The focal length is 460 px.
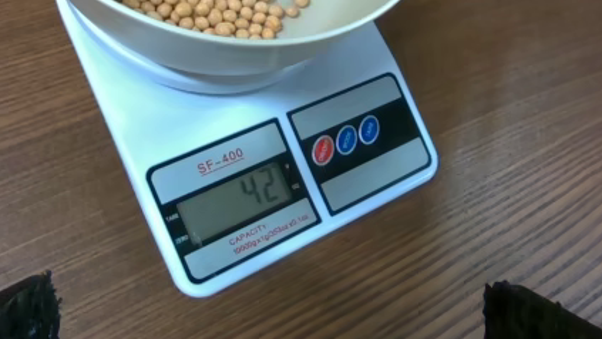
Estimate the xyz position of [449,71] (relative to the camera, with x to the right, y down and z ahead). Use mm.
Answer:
(92, -61, 289)

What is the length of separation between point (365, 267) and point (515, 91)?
0.157m

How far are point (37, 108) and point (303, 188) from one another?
0.439 feet

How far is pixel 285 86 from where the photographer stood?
229mm

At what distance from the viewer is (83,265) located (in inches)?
8.11

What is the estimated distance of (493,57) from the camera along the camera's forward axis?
0.303 meters

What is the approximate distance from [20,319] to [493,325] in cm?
9.4

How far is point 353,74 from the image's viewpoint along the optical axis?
0.798 feet

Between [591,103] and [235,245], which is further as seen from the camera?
[591,103]

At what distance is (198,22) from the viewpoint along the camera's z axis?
0.638 ft

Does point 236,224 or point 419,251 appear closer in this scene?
point 236,224

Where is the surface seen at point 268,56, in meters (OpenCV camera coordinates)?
(-0.011, -0.038, 0.153)

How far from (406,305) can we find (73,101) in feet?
0.647

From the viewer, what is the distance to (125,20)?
13.4 cm

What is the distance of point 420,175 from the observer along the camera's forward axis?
0.250 meters

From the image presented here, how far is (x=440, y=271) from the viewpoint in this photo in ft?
0.841

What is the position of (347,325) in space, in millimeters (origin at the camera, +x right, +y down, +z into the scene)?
(23, 77, 235)

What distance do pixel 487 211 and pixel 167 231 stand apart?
0.595ft

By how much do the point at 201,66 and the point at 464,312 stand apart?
19.1 cm

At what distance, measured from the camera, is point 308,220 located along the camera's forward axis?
226mm

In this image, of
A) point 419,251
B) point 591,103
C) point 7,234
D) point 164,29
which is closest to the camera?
point 164,29

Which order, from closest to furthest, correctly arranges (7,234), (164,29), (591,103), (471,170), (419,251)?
(164,29) → (7,234) → (419,251) → (471,170) → (591,103)

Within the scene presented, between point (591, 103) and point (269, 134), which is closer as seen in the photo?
point (269, 134)
